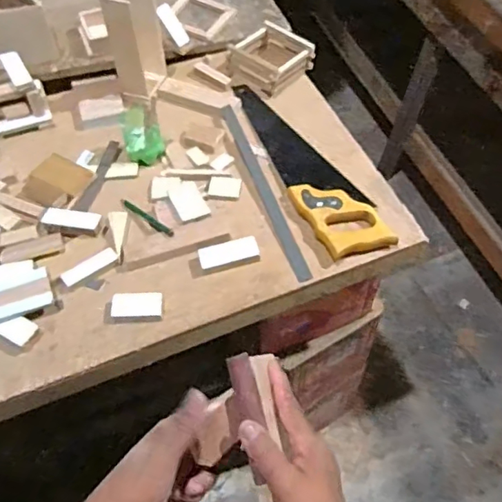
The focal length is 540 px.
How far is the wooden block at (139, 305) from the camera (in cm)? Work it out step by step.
Edge pixels: (110, 306), (163, 304)
True size across the line of sight ≈ 6.7 cm
Size in pixels = sqrt((163 - 110)^2 + (306 - 304)^2) = 53 px
Distance = focal length * true size / size in pixels = 540 * 6.7 / 53 = 68.3 cm
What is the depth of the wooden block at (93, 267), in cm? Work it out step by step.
Edge pixels: (62, 282), (116, 252)
True size across the line of sight ≈ 8.1 cm
Size in pixels = sqrt((116 - 62)^2 + (282 - 252)^2) = 62 px
Distance = focal length * true size / size in pixels = 540 * 8.1 / 62 = 70.5 cm
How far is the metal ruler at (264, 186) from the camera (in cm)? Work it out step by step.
Edge pixels: (224, 107), (305, 280)
True size across the line of sight ≈ 29.0 cm
Size in pixels = sqrt((305 - 224)^2 + (280 - 107)^2) = 191 px
Distance = focal length * true size / size in pixels = 540 * 29.0 / 191 = 82.0 cm
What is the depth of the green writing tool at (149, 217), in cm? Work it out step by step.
Edge pixels: (122, 200), (172, 236)
True size across the line of sight ≈ 8.8 cm
Size in pixels = sqrt((172 - 122)^2 + (236 - 200)^2) = 62 px
Distance = focal length * true size / size in pixels = 540 * 8.8 / 62 = 76.6 cm
